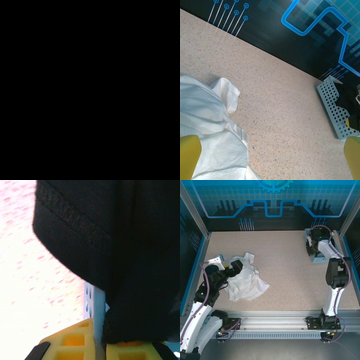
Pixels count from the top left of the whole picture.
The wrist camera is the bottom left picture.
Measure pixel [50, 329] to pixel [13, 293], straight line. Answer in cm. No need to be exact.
Close to 6 cm.
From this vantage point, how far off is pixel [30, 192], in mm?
About 155 mm from the camera.
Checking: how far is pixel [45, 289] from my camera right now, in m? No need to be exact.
0.16 m, roughly.
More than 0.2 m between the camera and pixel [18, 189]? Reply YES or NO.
NO
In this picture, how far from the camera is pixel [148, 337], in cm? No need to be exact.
Maybe 6 cm.
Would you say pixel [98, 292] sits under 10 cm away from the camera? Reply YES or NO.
YES
